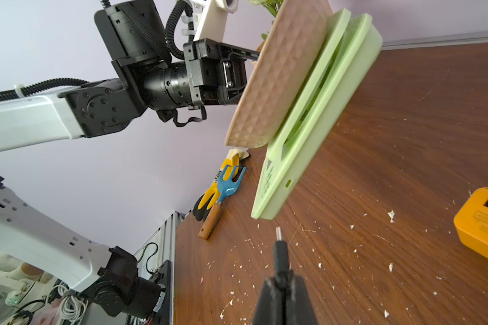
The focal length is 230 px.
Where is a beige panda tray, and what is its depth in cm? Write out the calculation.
Location: (293, 43)
Opposite edges: (260, 54), (306, 74)
Size in the image = √((306 − 260)² + (74 − 54)²) = 50 px
True size ≈ 3.5 cm
Depth = focal length × true size / size in the image = 230 × 3.5 / 50 = 16.1 cm
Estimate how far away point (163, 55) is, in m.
0.291
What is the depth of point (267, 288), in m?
0.087
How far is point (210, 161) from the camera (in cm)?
73.7
